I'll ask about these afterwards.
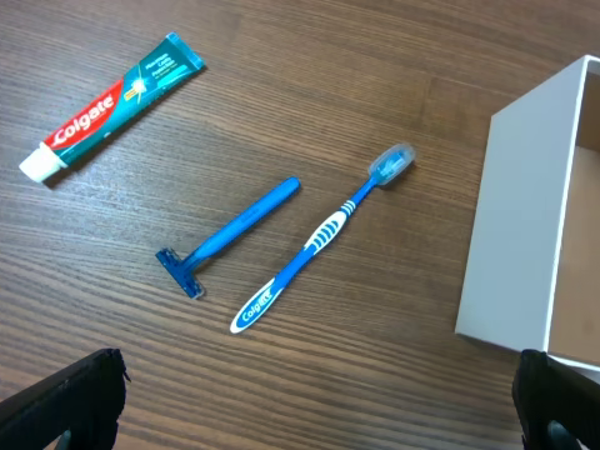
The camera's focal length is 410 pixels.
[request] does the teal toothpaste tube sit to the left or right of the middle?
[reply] left
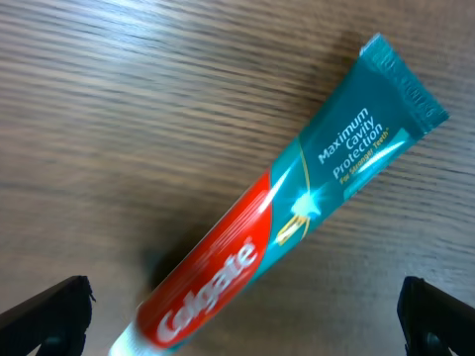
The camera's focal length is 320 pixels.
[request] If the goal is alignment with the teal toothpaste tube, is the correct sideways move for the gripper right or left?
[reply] right
